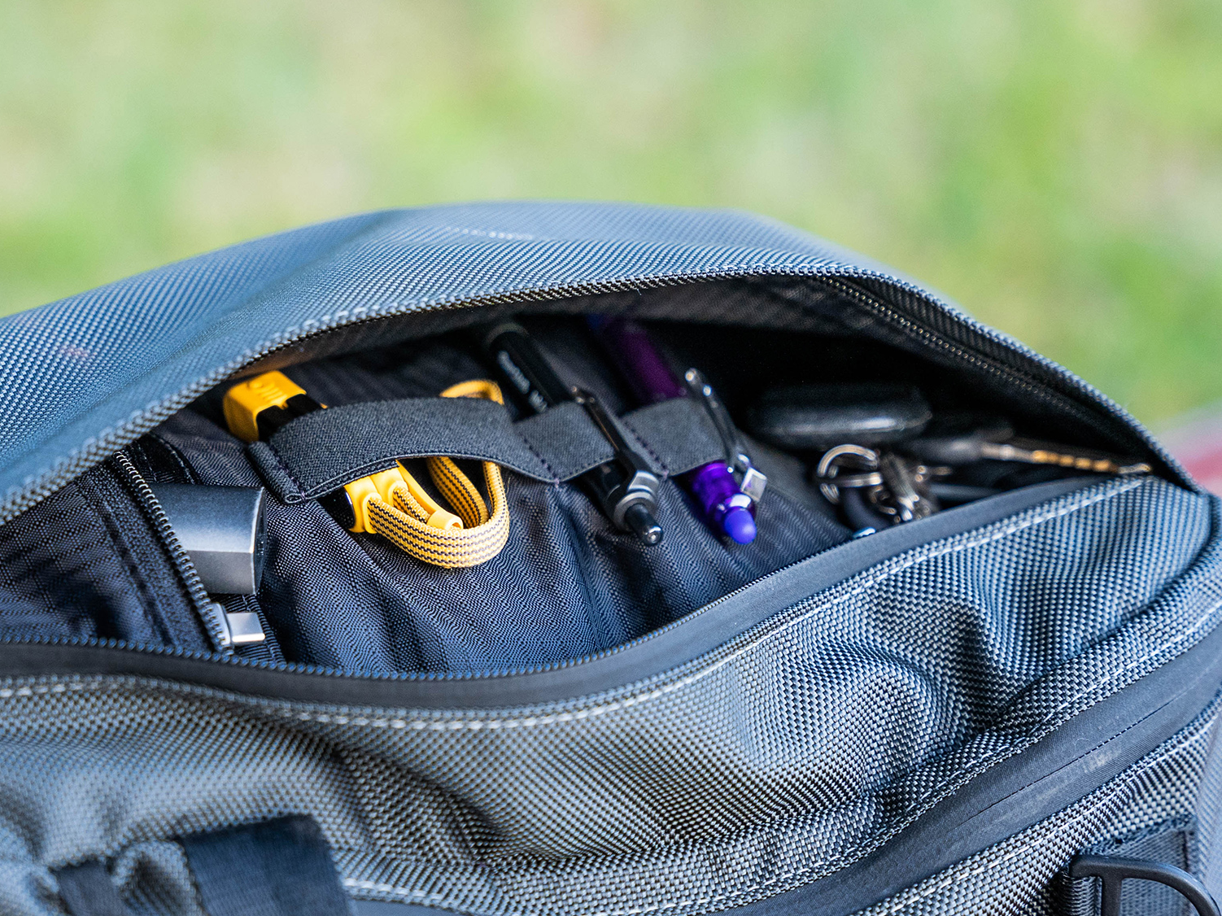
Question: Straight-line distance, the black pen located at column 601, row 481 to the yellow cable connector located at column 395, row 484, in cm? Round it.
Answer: I get 7 cm.

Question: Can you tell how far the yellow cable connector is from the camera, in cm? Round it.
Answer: It's roughly 51 cm from the lens.

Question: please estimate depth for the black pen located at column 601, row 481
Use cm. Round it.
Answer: Depth: 54 cm.

